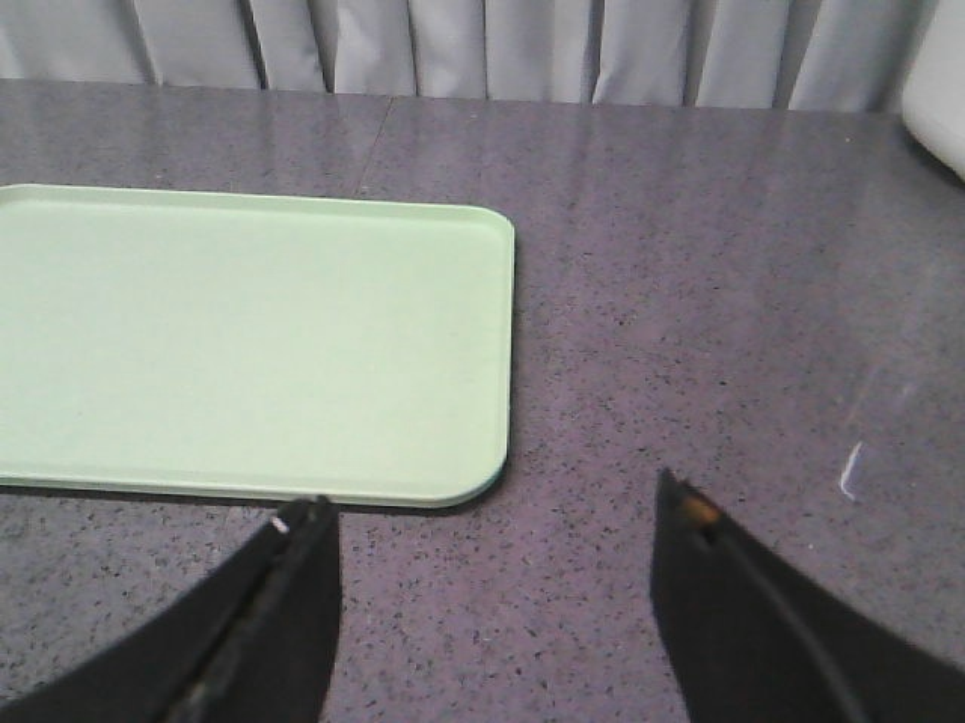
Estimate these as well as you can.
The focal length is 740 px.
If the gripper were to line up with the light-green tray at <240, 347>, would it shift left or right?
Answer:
left
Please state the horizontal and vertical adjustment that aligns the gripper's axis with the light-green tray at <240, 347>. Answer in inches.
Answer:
5.4 left and 2.9 down
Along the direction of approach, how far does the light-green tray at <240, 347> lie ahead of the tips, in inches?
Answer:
11.2
